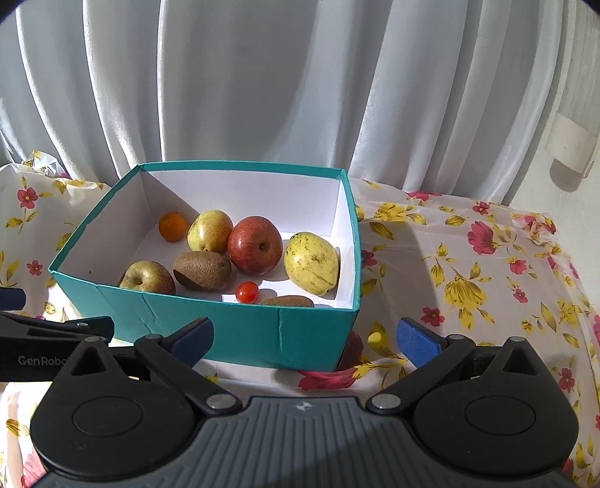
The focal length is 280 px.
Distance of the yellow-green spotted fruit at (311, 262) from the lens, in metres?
roughly 0.30 m
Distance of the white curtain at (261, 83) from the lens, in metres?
roughly 0.38 m
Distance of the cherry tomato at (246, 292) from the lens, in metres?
roughly 0.30 m
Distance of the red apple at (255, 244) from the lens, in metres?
roughly 0.31 m
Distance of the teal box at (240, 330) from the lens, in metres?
roughly 0.21 m
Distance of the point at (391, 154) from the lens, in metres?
roughly 0.47 m
